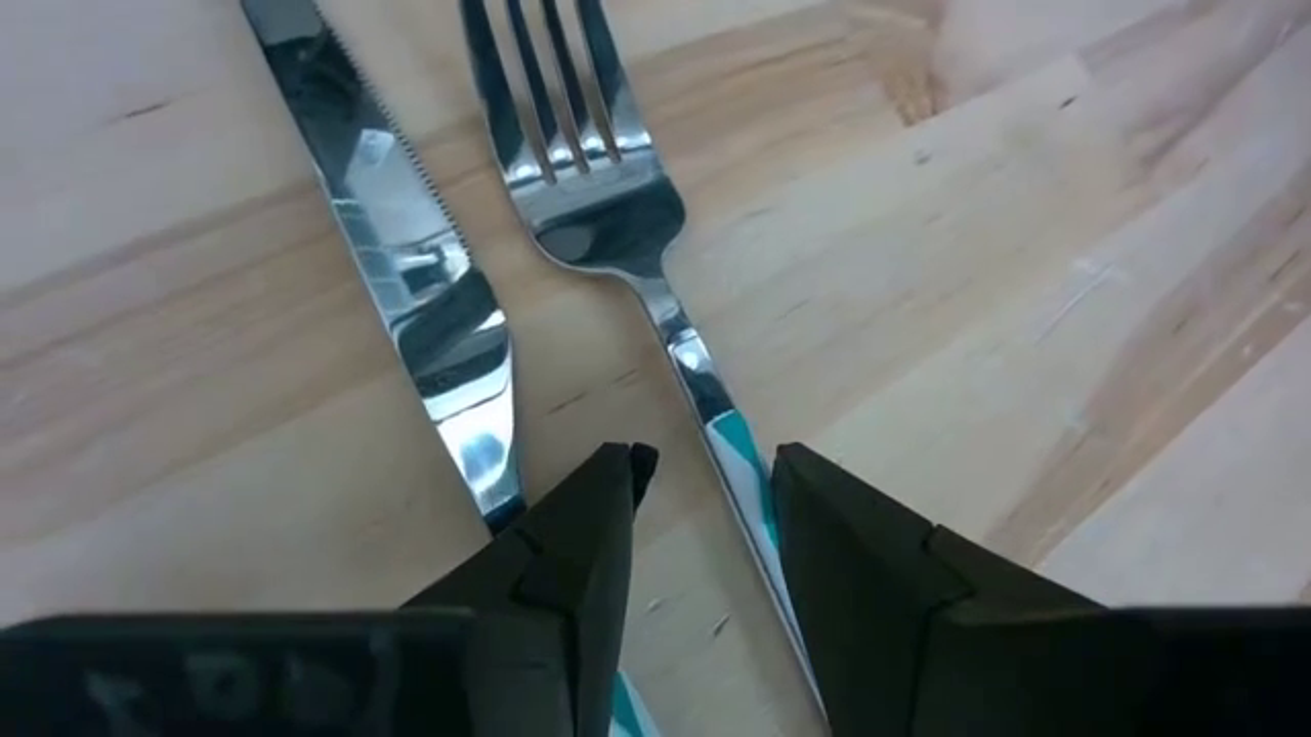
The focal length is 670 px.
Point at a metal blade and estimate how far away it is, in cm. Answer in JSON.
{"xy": [443, 318], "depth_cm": 10.3}
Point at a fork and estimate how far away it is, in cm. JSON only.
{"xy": [599, 203], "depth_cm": 11.4}
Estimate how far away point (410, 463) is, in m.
0.101
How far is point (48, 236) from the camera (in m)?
0.093
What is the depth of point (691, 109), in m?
0.127
